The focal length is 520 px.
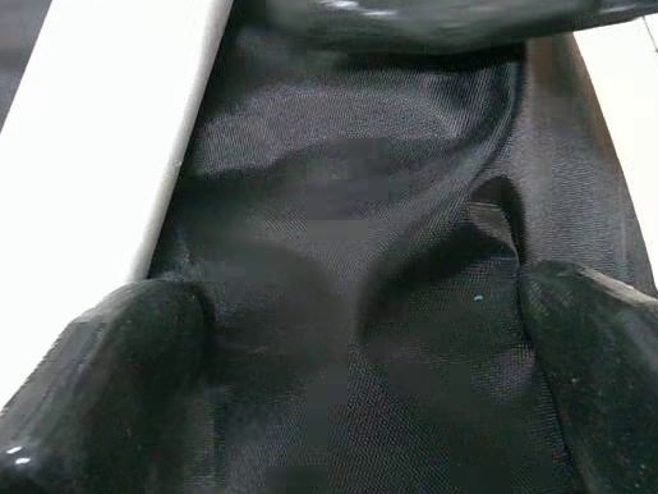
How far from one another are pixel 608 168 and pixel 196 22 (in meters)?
0.09

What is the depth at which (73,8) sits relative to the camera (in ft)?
0.34

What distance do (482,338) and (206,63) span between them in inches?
3.03

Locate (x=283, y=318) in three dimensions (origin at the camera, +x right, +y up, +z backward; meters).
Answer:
(-0.009, -0.014, -0.101)

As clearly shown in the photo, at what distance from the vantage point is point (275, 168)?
0.365 ft

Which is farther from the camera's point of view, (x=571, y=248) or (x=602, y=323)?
(x=571, y=248)

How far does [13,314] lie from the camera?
0.09 meters

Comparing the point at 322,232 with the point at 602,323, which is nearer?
the point at 602,323

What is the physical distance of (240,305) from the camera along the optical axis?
0.10 metres

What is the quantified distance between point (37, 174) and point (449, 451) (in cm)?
9.2

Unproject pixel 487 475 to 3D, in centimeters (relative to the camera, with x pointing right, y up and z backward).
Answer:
(2.8, -4.0, -9.2)

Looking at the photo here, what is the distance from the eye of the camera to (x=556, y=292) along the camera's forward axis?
0.09 m

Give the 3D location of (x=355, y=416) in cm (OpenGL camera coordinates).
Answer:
(0.5, -3.1, -9.4)

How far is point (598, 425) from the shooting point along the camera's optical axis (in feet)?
0.25

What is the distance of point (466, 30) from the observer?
10.7 centimetres

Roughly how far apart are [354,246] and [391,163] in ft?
0.07

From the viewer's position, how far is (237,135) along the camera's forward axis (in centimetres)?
11.3

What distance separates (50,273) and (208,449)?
0.04 m

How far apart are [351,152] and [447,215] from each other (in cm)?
2.4

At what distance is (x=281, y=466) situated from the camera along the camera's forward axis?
0.09m

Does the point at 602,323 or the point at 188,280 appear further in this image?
the point at 188,280
